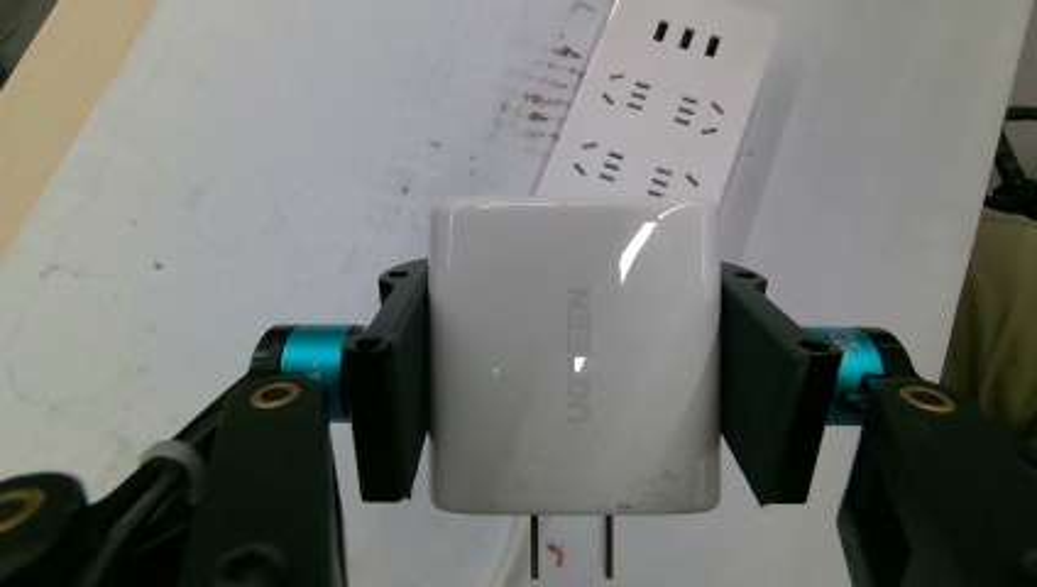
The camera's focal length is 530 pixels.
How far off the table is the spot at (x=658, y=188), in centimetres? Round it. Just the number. 3
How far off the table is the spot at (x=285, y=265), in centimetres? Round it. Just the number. 0
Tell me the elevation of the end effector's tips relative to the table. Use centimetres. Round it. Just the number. 16
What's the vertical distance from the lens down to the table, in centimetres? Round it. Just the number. 28
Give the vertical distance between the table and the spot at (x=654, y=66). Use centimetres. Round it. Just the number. 3
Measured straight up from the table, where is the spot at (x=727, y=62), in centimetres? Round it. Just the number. 3
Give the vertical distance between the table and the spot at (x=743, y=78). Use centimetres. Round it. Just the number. 3
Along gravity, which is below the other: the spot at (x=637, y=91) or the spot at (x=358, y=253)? spot at (x=358, y=253)
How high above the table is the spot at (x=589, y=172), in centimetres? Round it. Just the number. 3
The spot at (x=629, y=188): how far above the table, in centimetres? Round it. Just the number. 3
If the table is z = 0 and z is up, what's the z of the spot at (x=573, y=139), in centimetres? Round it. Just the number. 3
